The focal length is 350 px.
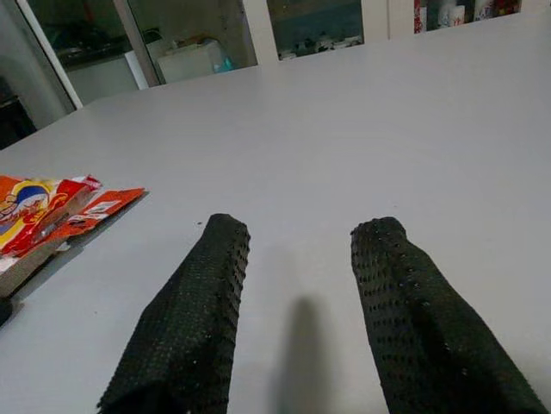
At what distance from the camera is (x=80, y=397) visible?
0.466 ft

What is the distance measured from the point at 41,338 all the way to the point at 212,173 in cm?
16.5

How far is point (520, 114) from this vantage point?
24.6cm

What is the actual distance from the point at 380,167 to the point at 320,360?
0.479 ft

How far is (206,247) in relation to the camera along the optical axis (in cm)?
7.9

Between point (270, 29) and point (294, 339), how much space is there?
0.941 meters

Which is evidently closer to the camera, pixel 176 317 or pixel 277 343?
pixel 176 317

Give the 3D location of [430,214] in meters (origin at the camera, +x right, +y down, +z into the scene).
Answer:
(0.082, 0.006, 0.181)

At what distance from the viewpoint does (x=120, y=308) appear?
0.598ft

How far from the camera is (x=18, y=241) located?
0.251 meters

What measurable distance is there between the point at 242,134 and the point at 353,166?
14.9cm

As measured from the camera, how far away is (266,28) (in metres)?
0.924

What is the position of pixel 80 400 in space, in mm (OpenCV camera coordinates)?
(-79, 80, 141)

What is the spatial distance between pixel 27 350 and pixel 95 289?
4.2 cm

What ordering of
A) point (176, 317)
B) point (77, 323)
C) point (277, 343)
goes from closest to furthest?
point (176, 317)
point (277, 343)
point (77, 323)

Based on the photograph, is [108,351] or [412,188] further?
[412,188]

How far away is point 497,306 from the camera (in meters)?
0.127

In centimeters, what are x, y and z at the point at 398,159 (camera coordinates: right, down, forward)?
(8.6, -3.0, 23.8)

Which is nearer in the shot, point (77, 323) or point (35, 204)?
point (77, 323)

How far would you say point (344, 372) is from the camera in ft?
0.401

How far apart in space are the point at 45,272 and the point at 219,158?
0.162m

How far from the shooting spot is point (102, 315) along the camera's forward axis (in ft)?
0.595

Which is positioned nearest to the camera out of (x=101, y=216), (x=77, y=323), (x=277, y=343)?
(x=277, y=343)
